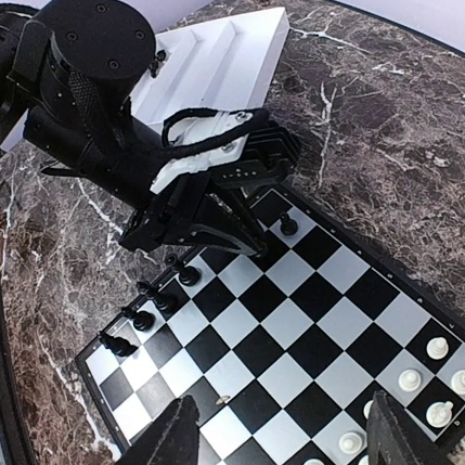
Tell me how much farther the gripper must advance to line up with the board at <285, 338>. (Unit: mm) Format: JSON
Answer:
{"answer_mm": 155}
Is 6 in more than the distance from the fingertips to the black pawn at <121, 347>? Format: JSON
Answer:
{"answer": false}
